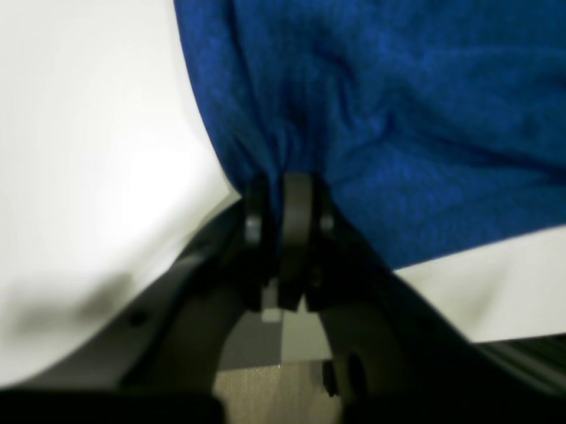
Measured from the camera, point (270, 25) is 11.1 cm away.
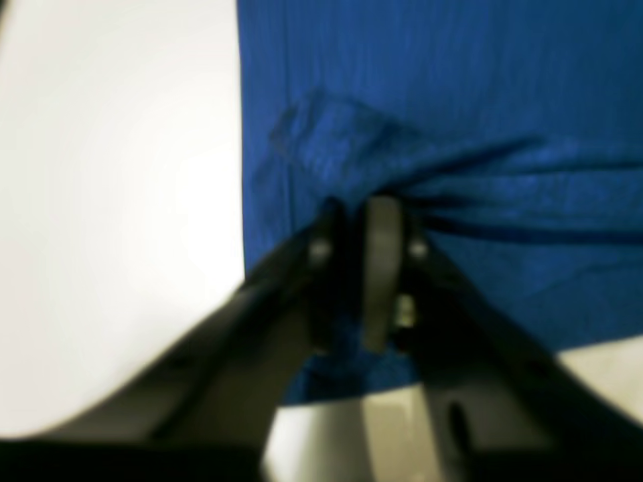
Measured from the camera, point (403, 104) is 14.5 cm away.
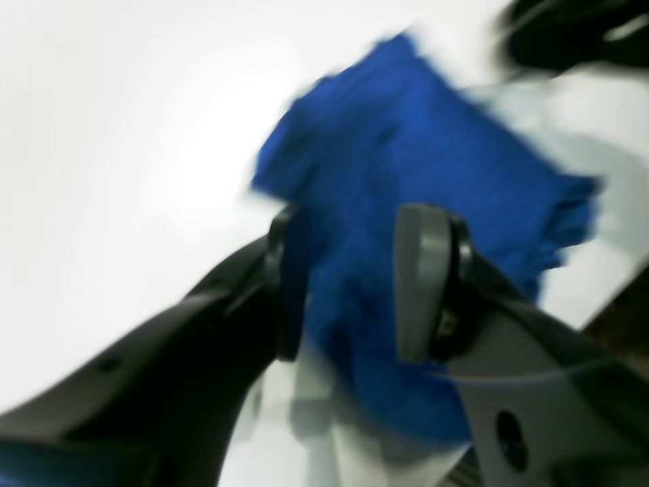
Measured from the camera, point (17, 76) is 21.7 cm away.
